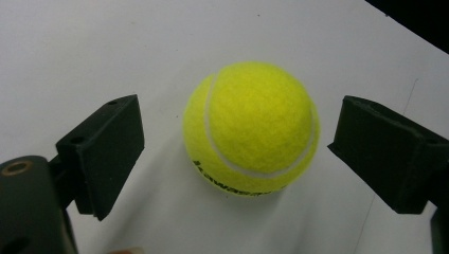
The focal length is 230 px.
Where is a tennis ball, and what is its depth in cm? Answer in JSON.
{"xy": [251, 124], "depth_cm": 8.7}
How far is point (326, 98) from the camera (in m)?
0.18
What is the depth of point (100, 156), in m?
0.07
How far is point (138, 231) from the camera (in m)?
0.12
